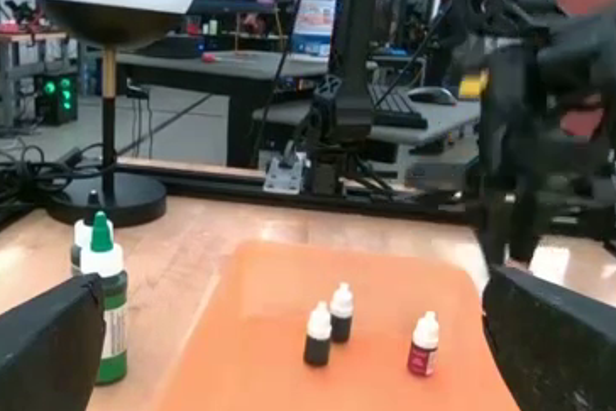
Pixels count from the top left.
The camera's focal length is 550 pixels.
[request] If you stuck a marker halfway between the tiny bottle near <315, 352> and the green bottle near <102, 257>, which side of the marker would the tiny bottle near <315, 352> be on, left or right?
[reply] right
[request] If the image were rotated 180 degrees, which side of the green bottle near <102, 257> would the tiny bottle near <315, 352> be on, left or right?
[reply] left
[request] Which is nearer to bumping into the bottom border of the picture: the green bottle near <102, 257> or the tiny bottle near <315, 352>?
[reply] the tiny bottle
